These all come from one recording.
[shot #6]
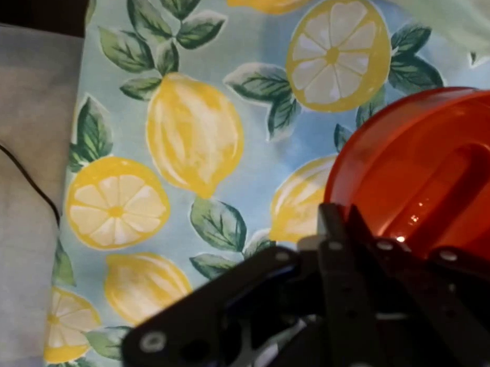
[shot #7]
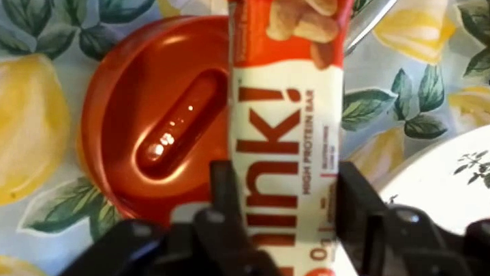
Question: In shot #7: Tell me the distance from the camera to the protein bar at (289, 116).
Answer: roughly 6.1 inches

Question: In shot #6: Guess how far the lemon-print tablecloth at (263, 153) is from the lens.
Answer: roughly 11.3 inches

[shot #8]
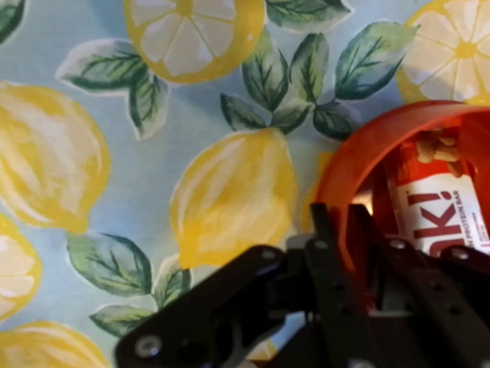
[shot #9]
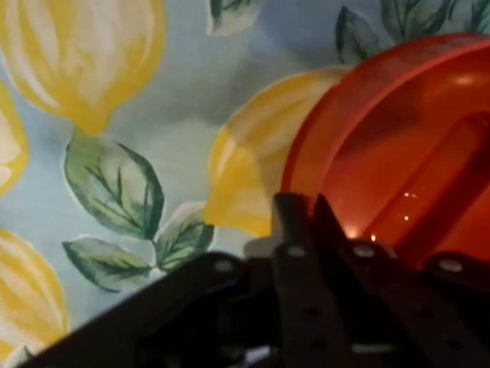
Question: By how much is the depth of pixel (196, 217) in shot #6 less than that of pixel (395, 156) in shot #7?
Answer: 2.8 inches

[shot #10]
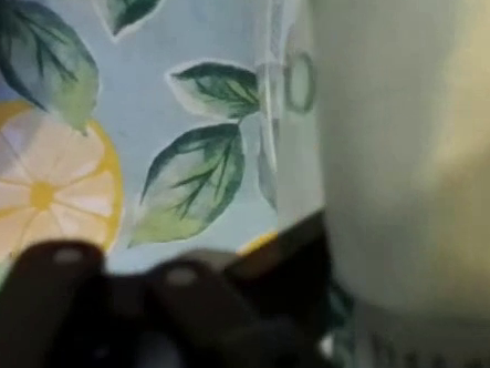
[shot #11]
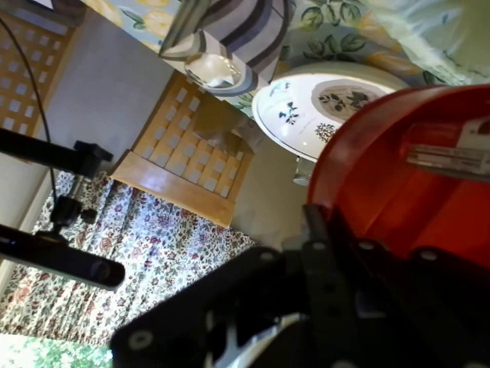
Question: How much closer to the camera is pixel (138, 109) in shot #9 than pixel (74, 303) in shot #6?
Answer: 4.3 inches

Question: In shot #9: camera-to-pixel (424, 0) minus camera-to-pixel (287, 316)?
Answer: roughly 4.2 inches

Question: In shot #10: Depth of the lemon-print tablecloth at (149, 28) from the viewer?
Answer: roughly 11.8 inches

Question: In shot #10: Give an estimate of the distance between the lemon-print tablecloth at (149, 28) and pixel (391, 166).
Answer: roughly 7.7 inches

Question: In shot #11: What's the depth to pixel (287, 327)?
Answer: roughly 3.7 inches

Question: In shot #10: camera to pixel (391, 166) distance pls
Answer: roughly 4.8 inches

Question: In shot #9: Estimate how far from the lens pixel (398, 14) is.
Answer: roughly 8.1 inches

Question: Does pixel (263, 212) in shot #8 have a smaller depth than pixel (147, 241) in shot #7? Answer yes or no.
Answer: no

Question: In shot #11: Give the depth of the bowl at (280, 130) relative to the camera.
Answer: roughly 29.5 inches

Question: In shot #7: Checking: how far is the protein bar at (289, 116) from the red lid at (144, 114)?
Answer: roughly 5.9 inches

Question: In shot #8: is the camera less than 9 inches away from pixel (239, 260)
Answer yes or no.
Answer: yes

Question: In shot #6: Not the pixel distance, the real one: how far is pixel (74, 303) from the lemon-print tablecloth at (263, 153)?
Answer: roughly 7.9 inches

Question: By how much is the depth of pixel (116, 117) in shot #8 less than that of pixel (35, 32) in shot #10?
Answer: 3.2 inches

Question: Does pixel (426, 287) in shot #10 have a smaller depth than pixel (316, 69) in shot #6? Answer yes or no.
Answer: yes

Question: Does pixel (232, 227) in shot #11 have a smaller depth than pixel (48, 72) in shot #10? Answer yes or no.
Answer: no

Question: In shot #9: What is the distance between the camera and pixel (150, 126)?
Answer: roughly 8.6 inches

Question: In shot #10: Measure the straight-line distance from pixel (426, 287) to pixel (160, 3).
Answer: roughly 7.9 inches

